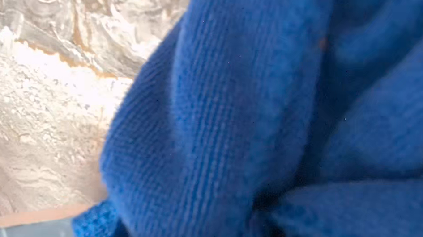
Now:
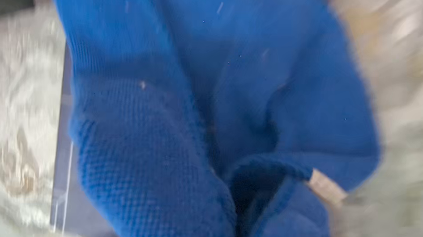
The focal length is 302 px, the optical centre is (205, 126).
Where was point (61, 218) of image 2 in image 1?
out of view
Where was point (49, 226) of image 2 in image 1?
out of view
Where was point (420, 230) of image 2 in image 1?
out of view
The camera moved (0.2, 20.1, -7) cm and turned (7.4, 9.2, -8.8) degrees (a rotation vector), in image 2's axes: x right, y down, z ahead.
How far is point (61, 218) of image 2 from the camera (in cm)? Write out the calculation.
In image 1: out of view, so can't triangulate
Depth ≈ 21.2 cm
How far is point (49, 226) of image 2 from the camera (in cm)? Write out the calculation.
In image 1: out of view, so can't triangulate
Depth ≈ 21.7 cm
